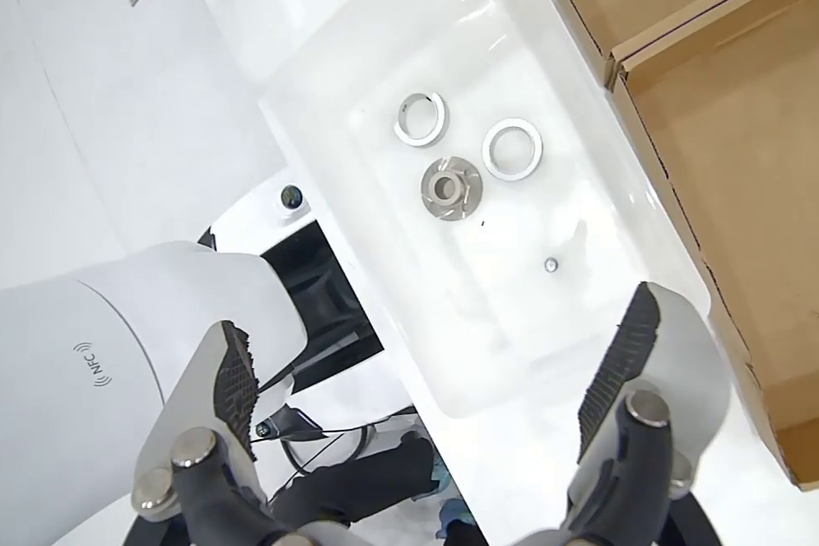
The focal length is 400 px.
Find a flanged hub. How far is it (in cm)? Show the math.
Pixel: (451, 185)
Edge pixels: (451, 156), (451, 221)
Apparent size = 221 - 156 = 65 px
Real size ~ 5.6 cm
Depth = focal length * real size / apparent size = 400 * 5.6 / 65 = 34.5 cm
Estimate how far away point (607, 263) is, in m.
0.330
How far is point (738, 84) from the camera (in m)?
0.270
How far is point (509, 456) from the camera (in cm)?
40.4
